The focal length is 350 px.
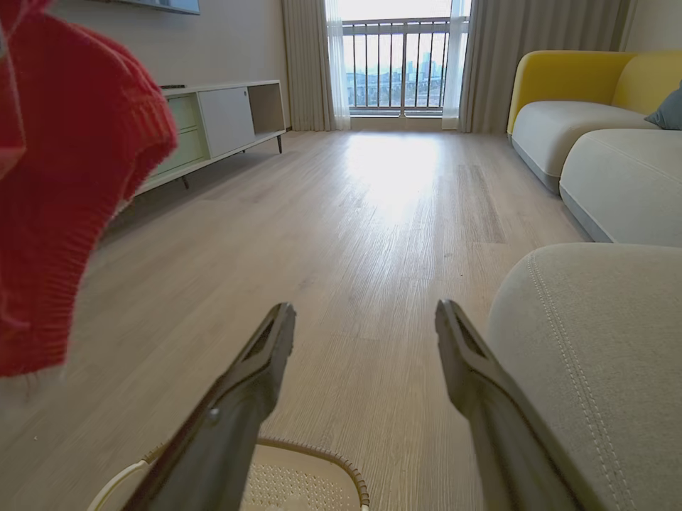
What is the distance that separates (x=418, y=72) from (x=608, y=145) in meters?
2.53

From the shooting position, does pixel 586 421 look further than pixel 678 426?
Yes

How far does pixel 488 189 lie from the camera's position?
176.3 cm

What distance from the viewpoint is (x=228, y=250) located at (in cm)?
130.6

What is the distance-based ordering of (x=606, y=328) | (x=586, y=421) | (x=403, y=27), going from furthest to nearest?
(x=403, y=27) → (x=606, y=328) → (x=586, y=421)

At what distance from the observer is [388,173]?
2087 millimetres

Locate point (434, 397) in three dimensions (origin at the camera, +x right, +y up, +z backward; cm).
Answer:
(18.4, -28.0, -68.7)

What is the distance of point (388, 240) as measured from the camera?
1.31 meters

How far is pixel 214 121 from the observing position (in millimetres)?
1799

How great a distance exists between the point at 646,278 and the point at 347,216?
1.23 meters

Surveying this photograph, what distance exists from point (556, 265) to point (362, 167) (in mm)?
1915

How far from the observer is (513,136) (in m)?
2.38

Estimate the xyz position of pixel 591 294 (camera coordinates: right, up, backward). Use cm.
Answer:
(27.3, -4.3, -36.8)

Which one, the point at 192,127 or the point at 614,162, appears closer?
the point at 614,162

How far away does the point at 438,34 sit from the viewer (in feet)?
10.06

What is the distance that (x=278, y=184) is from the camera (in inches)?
78.38

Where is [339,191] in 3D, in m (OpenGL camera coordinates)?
(-0.007, 0.328, -1.833)

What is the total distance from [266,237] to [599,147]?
4.094 feet

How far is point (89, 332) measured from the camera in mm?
946

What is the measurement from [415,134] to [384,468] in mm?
3006

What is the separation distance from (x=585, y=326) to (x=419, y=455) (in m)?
0.38

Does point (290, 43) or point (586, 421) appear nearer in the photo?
point (586, 421)

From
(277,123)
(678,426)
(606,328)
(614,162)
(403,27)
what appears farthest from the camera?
(403,27)
